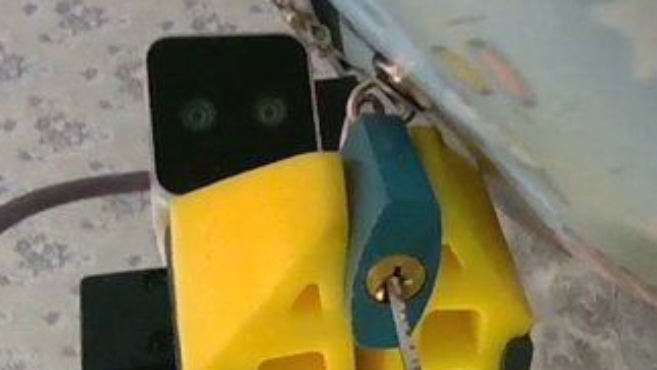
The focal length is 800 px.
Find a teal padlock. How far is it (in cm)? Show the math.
Pixel: (395, 218)
Edge pixels: (351, 231), (441, 228)
Size in the image = √((441 - 351)² + (231 - 228)²) = 90 px
True size ≈ 1.2 cm
Depth = focal length × true size / size in the image = 800 × 1.2 / 90 = 10.7 cm
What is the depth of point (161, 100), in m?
0.196
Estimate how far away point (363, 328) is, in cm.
10.8
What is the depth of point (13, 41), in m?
0.759
